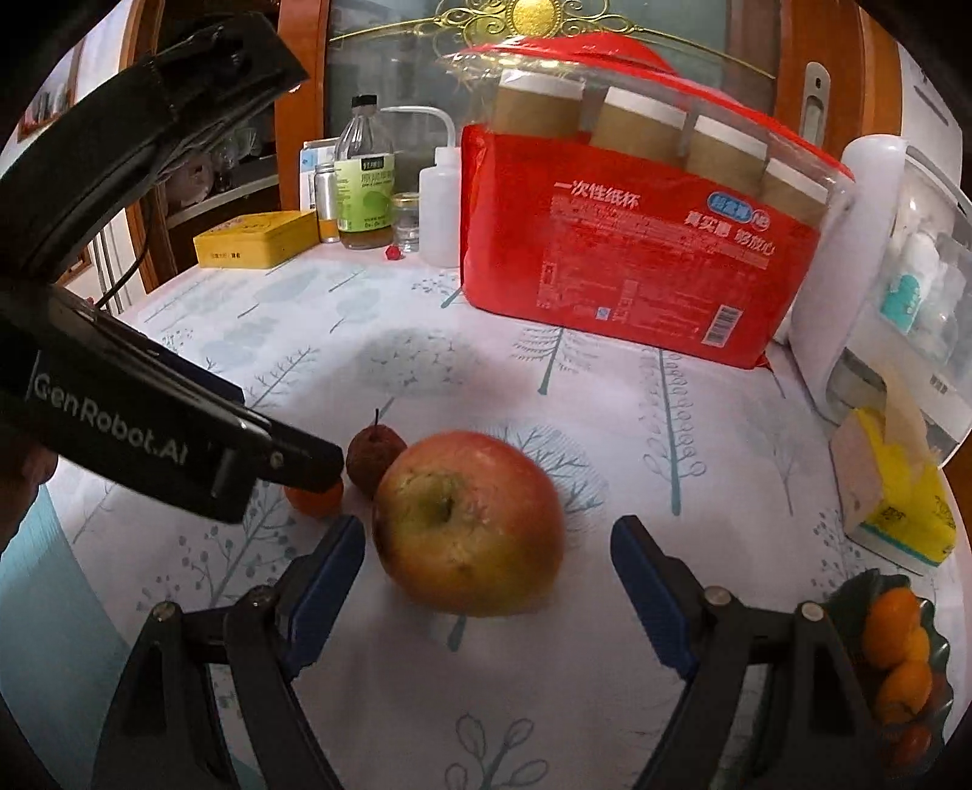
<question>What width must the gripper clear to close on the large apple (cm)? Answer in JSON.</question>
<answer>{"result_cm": 6}</answer>
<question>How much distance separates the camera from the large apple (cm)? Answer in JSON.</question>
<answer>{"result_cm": 10}</answer>
